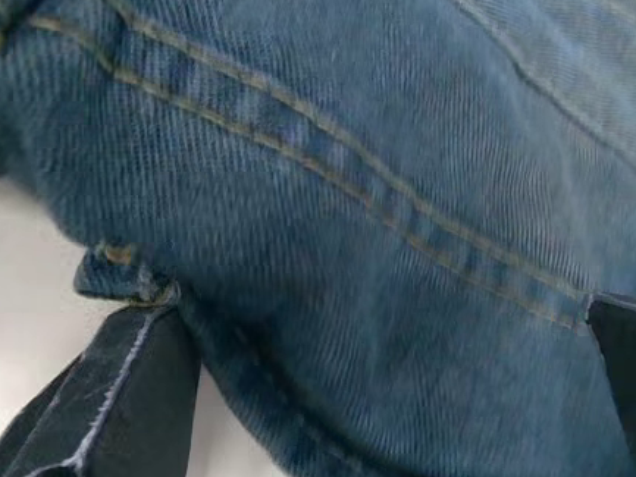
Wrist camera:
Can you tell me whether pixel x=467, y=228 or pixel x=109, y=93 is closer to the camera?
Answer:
pixel x=109, y=93
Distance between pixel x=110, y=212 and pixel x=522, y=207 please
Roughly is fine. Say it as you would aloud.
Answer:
seven centimetres
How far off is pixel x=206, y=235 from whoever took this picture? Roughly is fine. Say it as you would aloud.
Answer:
eight centimetres
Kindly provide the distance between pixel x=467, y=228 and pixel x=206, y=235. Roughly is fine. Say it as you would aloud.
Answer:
five centimetres
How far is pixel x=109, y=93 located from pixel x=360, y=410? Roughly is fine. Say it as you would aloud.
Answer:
six centimetres
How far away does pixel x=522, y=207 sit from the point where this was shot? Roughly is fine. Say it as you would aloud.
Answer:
eleven centimetres
